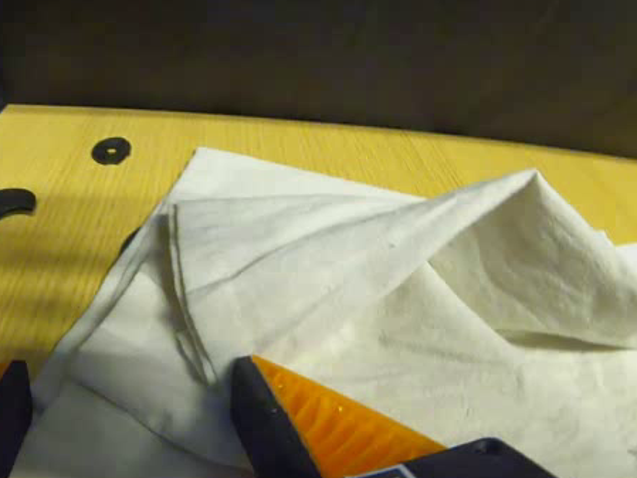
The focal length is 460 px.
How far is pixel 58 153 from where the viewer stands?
219 mm

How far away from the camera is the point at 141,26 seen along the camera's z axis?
0.188 m

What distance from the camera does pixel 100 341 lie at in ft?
0.473

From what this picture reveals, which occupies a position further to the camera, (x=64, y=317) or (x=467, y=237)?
(x=467, y=237)

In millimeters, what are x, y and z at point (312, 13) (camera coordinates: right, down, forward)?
(6, -122, 199)

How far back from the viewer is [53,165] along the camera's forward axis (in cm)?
21.1

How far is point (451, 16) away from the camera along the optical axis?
20.8cm

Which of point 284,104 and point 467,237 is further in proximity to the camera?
point 284,104

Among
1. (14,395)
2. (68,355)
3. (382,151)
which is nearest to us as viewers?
(14,395)

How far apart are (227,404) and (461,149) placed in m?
0.248

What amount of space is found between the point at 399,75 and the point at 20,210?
22.4cm

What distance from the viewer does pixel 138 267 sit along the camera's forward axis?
17.6 cm

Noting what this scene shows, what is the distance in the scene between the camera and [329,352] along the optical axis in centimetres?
16.7

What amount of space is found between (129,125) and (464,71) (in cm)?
21.0

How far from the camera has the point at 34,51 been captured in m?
0.185

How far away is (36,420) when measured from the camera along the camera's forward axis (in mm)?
118

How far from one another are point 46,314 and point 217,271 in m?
0.071

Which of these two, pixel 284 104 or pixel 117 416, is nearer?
pixel 117 416

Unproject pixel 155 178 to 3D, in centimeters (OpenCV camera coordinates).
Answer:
(-8.4, -3.6, 22.2)

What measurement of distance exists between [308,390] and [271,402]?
0.043ft

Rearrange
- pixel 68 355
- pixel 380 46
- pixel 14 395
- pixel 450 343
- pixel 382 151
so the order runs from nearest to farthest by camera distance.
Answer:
pixel 14 395
pixel 68 355
pixel 450 343
pixel 380 46
pixel 382 151

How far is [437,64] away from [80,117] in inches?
8.86

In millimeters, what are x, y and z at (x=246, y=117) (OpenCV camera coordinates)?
(-44, -88, 277)
